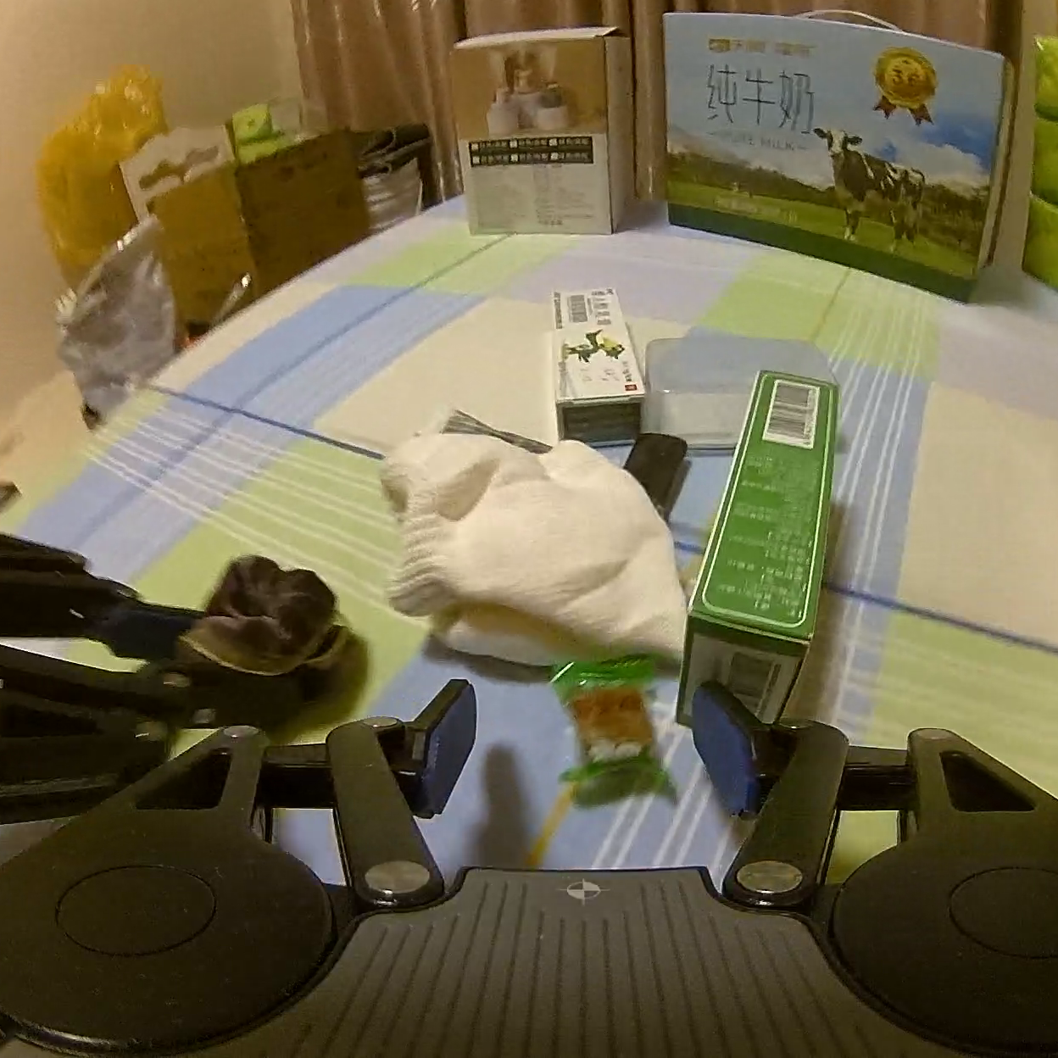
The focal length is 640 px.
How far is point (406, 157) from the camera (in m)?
1.255
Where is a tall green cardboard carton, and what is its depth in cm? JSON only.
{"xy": [763, 540], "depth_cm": 15.9}
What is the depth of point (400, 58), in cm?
125.8
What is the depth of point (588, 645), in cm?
18.6
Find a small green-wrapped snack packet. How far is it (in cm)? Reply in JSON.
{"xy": [610, 732], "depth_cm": 16.9}
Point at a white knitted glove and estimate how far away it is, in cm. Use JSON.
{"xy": [534, 540], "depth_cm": 18.3}
